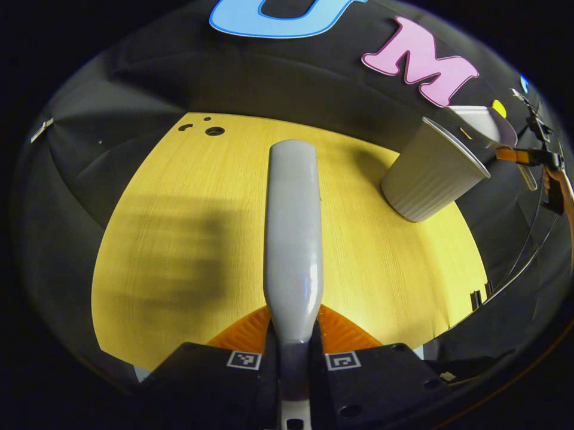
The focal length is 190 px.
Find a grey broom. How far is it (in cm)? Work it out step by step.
Location: (293, 227)
Edges: (264, 284), (323, 284)
Apparent size = 323 − 264 = 59 px
Real size ≈ 3.3 cm
Distance from the camera = focal length × real size / apparent size = 190 × 3.3 / 59 = 10.6 cm
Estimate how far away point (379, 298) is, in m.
0.292
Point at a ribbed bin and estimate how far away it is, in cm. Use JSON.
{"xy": [431, 176], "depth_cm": 31.8}
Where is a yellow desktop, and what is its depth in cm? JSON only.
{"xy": [177, 239], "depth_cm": 25.7}
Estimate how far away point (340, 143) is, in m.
0.540
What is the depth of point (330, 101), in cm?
43.1
